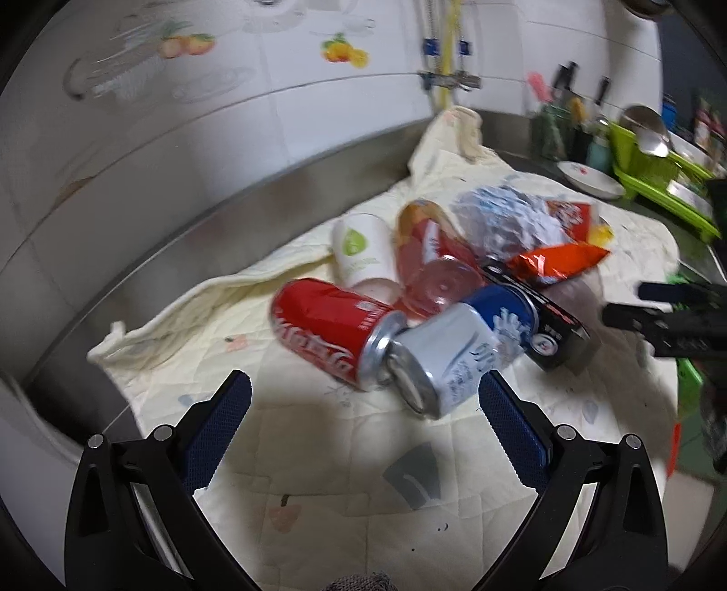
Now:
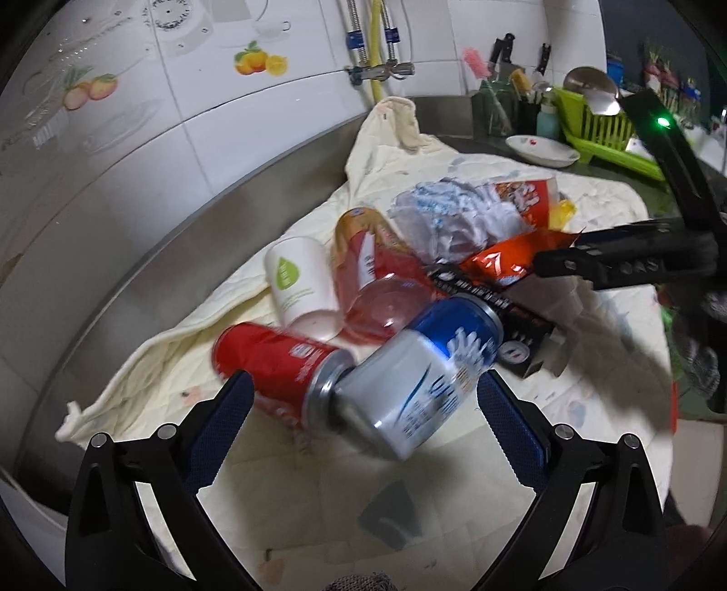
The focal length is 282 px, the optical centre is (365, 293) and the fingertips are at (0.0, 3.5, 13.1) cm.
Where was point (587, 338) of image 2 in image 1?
[607, 349]
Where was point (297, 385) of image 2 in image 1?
[359, 332]
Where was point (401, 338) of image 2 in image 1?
[453, 309]
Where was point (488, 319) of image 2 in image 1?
[528, 307]
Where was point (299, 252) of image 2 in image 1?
[368, 226]
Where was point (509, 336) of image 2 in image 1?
[542, 328]
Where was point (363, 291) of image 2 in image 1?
[427, 266]
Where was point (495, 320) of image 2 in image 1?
[534, 310]
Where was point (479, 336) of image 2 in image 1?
[519, 319]
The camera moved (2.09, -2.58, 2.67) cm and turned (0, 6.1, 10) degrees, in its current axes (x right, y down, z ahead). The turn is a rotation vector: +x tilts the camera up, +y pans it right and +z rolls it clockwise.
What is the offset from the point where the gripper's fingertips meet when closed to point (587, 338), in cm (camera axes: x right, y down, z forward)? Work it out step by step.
Same point in image 1: (607, 349)
Lens distortion: too large to triangulate
Depth ≈ 19.3 cm
Right of the camera ≈ 20.1 cm
Down from the camera ≈ 4.0 cm
Offset = (right, down, depth) − fingertips = (20.1, 4.0, 19.3) − (0.0, 3.5, 13.1) = (20.1, 0.5, 6.2) cm
Between the fingers? no
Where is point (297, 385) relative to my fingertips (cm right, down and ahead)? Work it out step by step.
Same point in image 1: (359, 332)
Lens distortion: too large to triangulate
Depth ≈ 15.5 cm
Right of the camera ≈ -4.0 cm
Down from the camera ≈ 5.3 cm
Offset = (right, down, depth) − fingertips = (-4.0, 5.3, 15.5) − (0.0, 3.5, 13.1) = (-4.0, 1.8, 2.4) cm
Between the fingers? no
